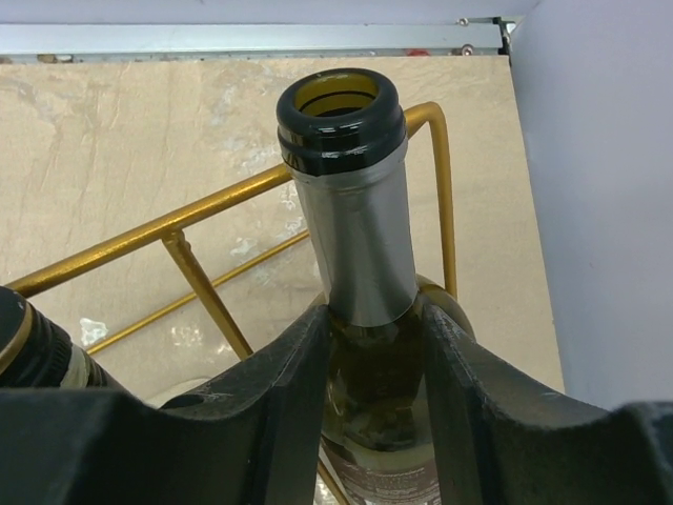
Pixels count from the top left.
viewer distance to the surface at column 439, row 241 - 35.1 cm.
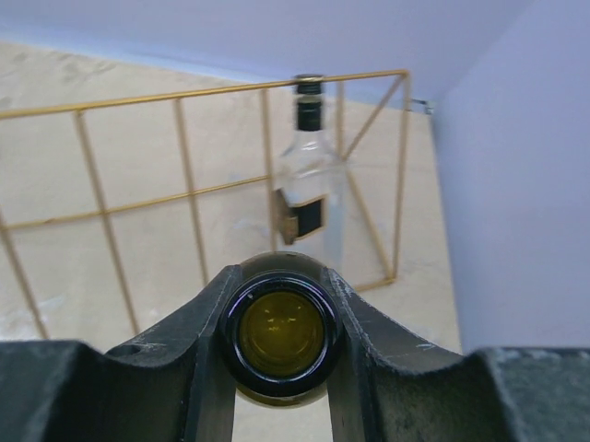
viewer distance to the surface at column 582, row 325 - 42.3 cm.
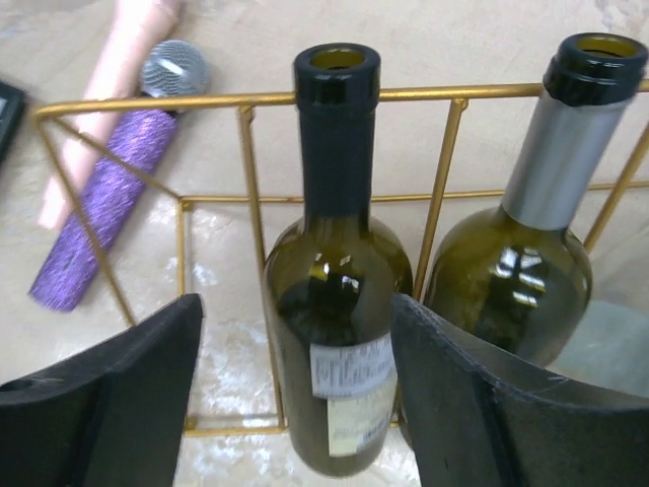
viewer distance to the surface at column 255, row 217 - 20.5 cm.
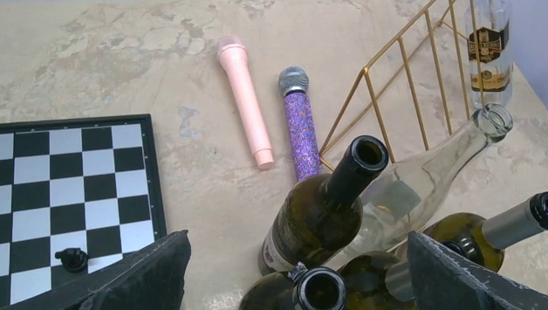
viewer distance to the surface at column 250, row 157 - 57.0 cm.
